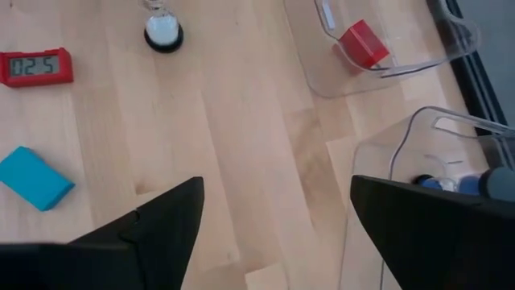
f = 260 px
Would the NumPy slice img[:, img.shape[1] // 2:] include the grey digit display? no
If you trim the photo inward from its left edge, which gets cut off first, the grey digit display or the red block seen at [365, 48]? the grey digit display
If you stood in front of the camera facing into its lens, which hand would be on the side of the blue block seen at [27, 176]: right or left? right
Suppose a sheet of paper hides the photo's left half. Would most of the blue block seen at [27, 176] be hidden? yes
